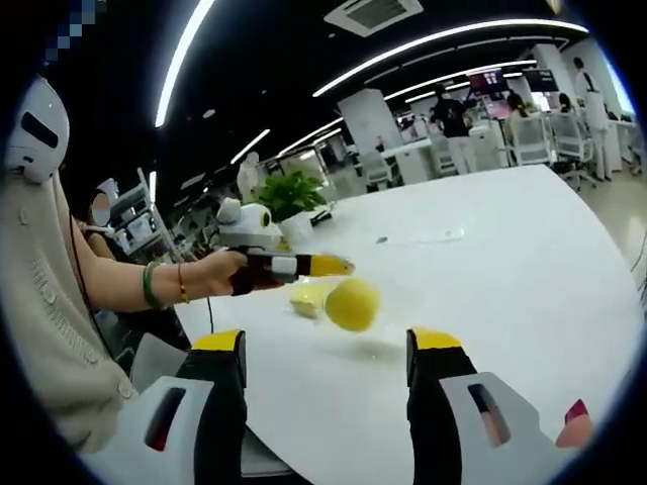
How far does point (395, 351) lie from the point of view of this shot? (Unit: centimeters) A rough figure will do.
Approx. 29 centimeters
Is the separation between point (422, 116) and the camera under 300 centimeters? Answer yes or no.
No
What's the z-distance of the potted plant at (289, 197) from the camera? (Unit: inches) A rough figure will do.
Approx. 35 inches
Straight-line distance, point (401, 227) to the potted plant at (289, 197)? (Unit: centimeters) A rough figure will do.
Approx. 48 centimeters
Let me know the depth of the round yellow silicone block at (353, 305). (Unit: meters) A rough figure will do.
Approx. 0.28 meters
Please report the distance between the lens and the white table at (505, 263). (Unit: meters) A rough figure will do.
Approx. 0.31 meters
